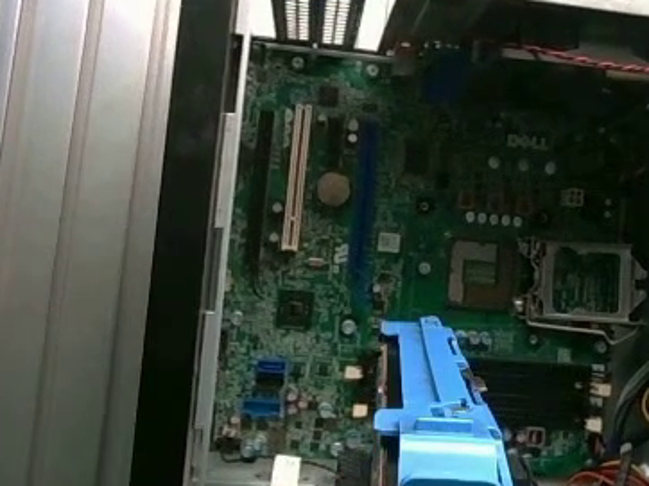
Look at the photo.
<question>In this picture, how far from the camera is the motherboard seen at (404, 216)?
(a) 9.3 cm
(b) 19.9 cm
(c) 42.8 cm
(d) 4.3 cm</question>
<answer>(c) 42.8 cm</answer>
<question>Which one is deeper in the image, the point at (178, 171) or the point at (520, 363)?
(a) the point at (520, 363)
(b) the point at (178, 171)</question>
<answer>(a) the point at (520, 363)</answer>
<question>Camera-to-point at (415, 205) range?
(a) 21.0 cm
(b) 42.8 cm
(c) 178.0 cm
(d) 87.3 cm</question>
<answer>(b) 42.8 cm</answer>
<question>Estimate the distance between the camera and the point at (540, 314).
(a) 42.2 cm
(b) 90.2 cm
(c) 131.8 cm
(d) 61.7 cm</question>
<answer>(a) 42.2 cm</answer>
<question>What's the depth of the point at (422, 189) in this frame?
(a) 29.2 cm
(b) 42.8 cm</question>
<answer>(b) 42.8 cm</answer>
